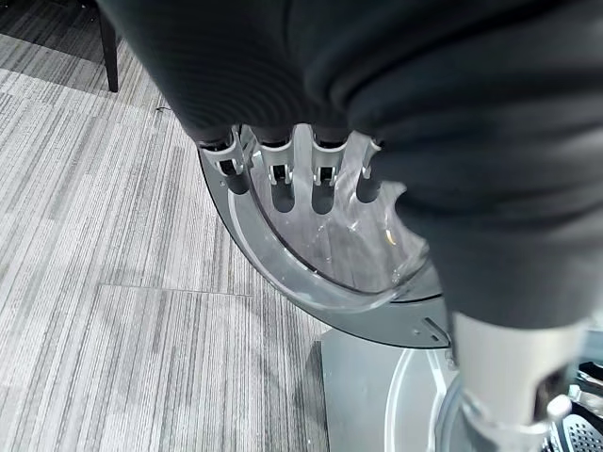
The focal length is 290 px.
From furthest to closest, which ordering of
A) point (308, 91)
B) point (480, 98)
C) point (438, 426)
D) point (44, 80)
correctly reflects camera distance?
point (44, 80), point (438, 426), point (308, 91), point (480, 98)

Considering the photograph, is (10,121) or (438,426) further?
(10,121)

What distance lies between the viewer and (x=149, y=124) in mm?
742

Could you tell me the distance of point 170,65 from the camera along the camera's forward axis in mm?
63

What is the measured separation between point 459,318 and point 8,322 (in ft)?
1.963

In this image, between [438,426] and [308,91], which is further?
[438,426]

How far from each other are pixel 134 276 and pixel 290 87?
22.37 inches

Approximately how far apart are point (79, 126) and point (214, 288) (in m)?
0.480

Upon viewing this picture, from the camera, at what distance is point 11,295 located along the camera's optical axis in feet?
1.452

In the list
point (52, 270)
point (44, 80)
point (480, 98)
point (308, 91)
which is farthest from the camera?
point (44, 80)

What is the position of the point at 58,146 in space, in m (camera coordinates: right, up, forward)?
(-0.515, 0.202, 0.608)

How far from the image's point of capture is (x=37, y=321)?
44.0 cm

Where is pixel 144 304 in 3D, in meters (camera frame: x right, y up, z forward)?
(-0.285, -0.106, 0.515)

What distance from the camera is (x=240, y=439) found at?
0.480 m

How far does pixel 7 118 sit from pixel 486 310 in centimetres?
88.0

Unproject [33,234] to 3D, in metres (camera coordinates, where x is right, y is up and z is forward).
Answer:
(-0.467, 0.015, 0.500)

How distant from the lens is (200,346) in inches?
20.46

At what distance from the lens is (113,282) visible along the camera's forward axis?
0.512m

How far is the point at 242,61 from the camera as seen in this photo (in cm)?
6.1

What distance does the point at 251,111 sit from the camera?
7.6cm

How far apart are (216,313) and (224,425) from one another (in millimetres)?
187

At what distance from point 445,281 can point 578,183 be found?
1.16 inches

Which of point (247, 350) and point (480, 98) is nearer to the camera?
point (480, 98)
